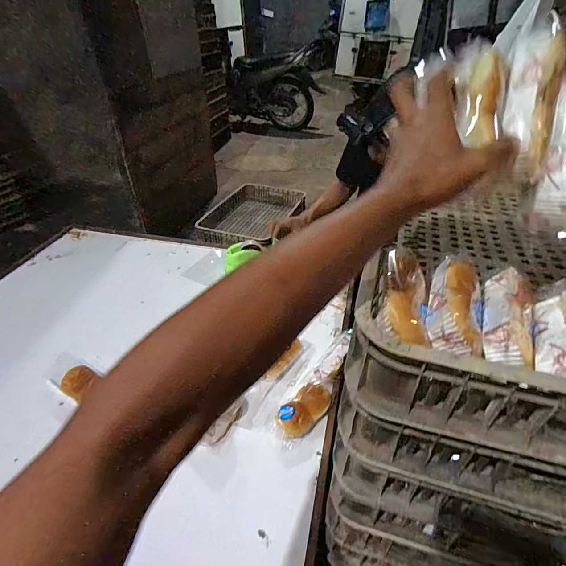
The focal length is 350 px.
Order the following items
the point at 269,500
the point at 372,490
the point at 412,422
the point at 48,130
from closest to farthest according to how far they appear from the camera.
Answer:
the point at 412,422 → the point at 372,490 → the point at 269,500 → the point at 48,130

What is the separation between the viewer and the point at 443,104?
1.000ft

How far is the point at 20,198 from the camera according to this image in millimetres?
1956

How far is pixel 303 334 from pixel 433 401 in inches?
25.92

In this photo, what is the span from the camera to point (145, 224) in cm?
186.4

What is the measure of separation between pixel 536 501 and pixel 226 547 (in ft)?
1.634

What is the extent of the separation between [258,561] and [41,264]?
3.804 ft

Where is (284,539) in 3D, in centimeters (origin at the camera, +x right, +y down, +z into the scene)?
(0.2, 44.5, 60.8)

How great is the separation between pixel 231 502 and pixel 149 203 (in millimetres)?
1587

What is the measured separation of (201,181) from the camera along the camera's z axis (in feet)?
6.937

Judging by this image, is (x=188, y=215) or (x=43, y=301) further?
(x=188, y=215)

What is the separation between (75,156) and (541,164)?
7.278 ft

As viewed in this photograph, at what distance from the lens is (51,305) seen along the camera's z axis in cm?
128.8

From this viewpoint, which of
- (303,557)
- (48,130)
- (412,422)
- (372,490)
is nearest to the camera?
(412,422)

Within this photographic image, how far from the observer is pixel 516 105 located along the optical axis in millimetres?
329

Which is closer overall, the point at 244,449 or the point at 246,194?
the point at 244,449

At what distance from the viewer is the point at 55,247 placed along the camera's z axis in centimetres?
130.0

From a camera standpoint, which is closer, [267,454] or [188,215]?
[267,454]

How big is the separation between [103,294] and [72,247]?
228 millimetres

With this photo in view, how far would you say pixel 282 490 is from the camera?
0.665 m

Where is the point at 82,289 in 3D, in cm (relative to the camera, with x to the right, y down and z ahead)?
(-73.1, 2.2, 127.6)

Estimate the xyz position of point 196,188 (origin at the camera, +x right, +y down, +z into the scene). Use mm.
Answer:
(-518, -566, 2099)

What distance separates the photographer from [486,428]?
0.300 metres
